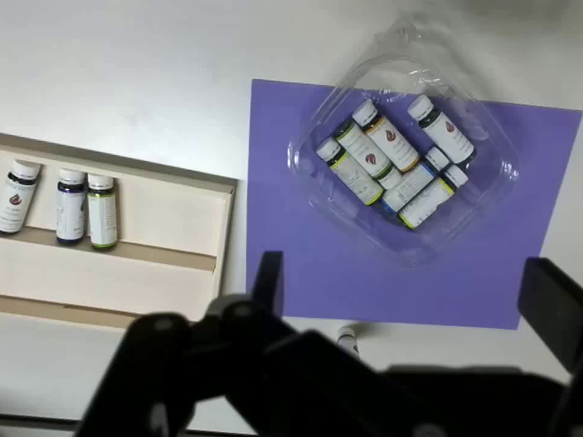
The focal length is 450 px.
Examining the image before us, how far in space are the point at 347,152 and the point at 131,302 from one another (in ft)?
0.961

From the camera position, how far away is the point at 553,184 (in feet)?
1.501

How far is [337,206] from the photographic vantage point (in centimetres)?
46.8

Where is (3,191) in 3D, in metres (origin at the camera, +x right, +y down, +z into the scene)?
(-0.271, -0.026, 0.442)

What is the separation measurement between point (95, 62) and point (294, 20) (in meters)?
0.185

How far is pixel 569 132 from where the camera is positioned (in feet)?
1.434

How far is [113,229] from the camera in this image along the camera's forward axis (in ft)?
1.516

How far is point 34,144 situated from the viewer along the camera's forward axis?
44.8 cm

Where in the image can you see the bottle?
(347, 342)

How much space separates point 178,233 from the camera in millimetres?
481

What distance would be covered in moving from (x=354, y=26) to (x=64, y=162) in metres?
0.297

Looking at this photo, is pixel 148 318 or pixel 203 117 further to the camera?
pixel 203 117

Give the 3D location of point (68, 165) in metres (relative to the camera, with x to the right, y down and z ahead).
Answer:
(-0.207, -0.050, 0.432)

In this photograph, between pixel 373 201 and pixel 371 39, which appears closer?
pixel 371 39

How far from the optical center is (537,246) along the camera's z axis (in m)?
0.483

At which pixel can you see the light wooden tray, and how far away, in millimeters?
(218, 243), 458 millimeters

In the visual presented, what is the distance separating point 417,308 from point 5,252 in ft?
1.483

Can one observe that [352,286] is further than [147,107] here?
Yes

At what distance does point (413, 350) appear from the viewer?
0.536 metres

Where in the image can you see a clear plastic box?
(319, 188)
